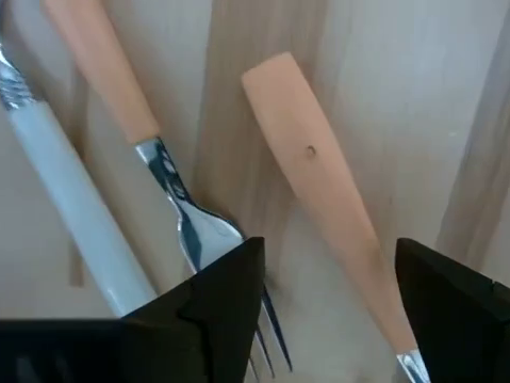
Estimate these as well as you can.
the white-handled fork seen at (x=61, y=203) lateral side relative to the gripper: left
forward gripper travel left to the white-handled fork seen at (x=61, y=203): 1.8 cm
